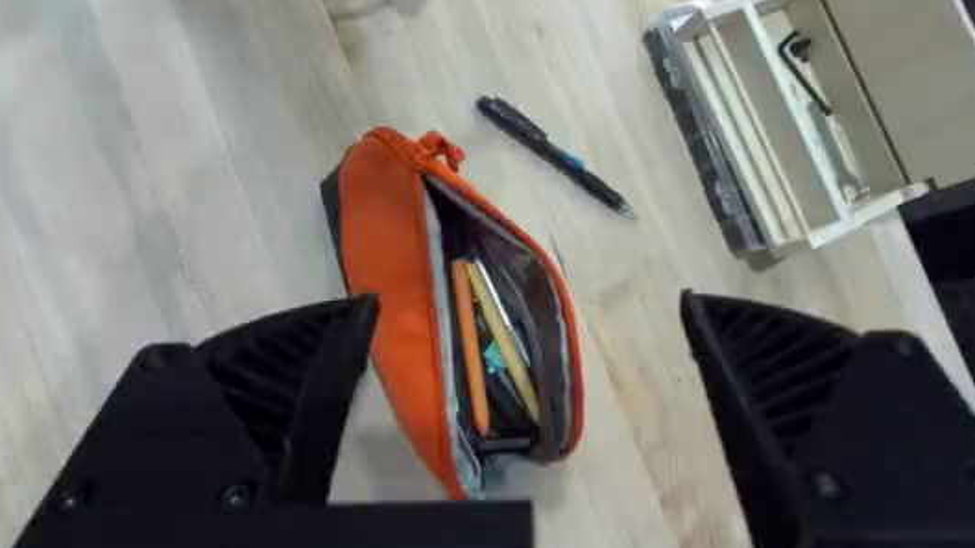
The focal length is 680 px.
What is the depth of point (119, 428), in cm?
12.2
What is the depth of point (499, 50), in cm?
49.5
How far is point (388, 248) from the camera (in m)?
0.381
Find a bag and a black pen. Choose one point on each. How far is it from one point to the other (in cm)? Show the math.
Bag: pixel (475, 331), depth ≈ 42.1 cm
Black pen: pixel (497, 109), depth ≈ 47.5 cm
Gap in the image plane ≈ 15.0 cm
Depth gap = 47.5 − 42.1 = 5.4 cm
Total distance = √(gap in the image plane² + depth gap²) = √(15.0² + 5.4²) = 15.9 cm
